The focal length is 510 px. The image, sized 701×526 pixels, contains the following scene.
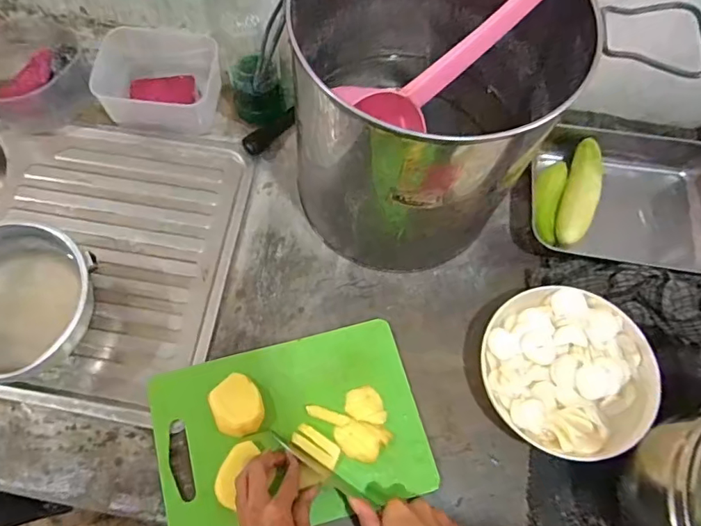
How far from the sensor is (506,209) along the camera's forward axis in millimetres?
702

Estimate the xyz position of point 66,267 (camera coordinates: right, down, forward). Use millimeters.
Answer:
(-372, 7, 627)

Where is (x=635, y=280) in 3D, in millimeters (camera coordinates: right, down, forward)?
(330, 22, 626)

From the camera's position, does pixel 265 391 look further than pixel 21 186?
No

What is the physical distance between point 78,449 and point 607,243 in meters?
0.739

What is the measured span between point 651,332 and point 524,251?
170 millimetres

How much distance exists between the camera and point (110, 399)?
1.876 ft

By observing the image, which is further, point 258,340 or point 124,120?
point 124,120

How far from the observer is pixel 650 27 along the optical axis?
62.5cm

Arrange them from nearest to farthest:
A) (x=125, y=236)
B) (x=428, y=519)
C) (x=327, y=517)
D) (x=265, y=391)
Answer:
(x=428, y=519), (x=327, y=517), (x=265, y=391), (x=125, y=236)

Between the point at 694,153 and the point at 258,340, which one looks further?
the point at 694,153

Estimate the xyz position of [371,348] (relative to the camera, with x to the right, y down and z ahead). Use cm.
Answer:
(2.2, 10.3, 61.0)

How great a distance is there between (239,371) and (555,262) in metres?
0.417

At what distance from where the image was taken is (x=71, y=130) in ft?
2.301

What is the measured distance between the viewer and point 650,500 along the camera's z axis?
0.521 m

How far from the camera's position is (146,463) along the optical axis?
548 mm

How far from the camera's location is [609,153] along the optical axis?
28.56 inches

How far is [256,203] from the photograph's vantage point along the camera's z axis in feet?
2.240

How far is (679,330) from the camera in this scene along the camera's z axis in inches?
24.75

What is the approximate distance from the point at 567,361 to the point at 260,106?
496mm

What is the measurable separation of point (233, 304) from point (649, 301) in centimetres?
50.1

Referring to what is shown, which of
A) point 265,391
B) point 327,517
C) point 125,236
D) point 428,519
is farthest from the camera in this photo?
point 125,236

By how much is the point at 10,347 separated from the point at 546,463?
641mm
